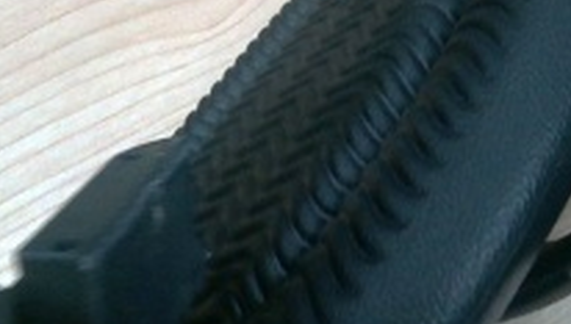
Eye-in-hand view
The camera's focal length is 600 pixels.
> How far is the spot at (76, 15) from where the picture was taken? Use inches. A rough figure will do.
approx. 9 inches
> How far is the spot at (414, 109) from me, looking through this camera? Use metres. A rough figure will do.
approx. 0.09 metres
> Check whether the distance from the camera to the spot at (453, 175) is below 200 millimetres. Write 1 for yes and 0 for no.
1
